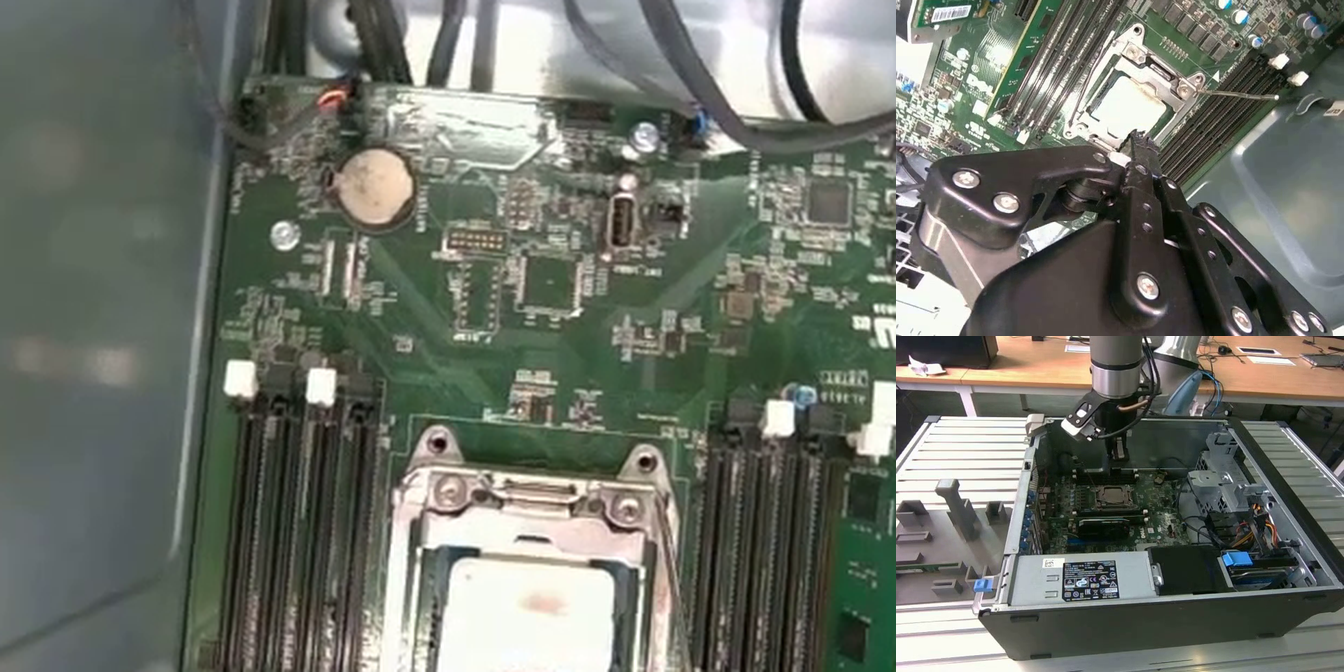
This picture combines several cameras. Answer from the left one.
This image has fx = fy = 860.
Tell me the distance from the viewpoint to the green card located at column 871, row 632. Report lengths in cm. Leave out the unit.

19.6

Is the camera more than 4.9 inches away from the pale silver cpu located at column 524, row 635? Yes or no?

yes

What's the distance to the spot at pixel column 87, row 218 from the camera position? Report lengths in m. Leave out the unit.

0.168

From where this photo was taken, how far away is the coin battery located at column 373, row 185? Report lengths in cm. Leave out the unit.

23.1

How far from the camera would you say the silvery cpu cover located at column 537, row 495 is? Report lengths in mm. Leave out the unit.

221

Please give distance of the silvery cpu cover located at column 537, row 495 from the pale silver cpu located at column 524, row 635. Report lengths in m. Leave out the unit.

0.036

